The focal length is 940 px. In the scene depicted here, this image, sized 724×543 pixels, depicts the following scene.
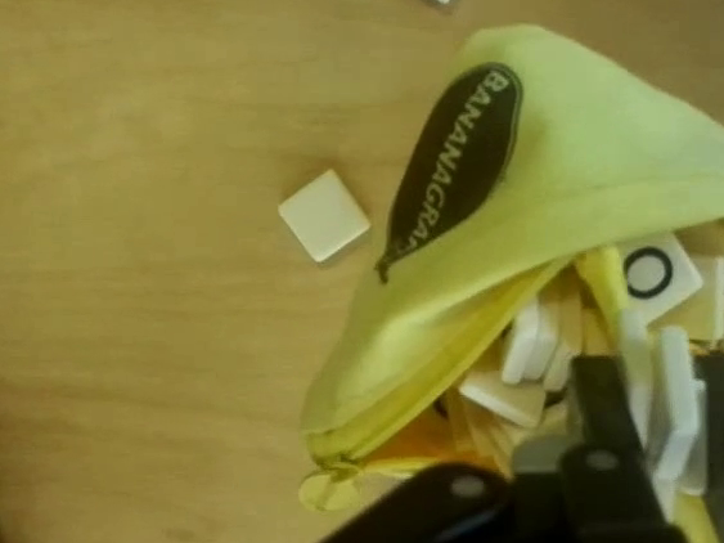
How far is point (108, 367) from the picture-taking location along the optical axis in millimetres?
282

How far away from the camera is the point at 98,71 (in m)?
0.26

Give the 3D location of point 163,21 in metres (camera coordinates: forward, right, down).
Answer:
(0.255, -0.050, -0.064)

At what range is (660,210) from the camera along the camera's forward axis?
0.15 metres

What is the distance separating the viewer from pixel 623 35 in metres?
0.23

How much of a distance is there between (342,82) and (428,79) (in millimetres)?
22

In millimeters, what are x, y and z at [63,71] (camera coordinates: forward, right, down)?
(263, -77, -52)

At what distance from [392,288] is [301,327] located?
10.4 centimetres

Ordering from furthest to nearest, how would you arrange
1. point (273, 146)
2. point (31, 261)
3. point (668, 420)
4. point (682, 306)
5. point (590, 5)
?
point (31, 261) → point (273, 146) → point (590, 5) → point (682, 306) → point (668, 420)

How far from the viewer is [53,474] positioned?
0.29 metres

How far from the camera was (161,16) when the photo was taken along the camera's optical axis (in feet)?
0.83

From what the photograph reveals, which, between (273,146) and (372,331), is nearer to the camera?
(372,331)

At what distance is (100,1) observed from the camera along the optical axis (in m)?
0.26

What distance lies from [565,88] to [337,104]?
0.325 ft

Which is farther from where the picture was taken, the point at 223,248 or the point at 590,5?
the point at 223,248

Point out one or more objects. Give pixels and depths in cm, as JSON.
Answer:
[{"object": "yellow cloth bag", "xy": [637, 131], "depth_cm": 15.8}]

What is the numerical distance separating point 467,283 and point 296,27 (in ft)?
0.39

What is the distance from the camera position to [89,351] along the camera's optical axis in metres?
0.28
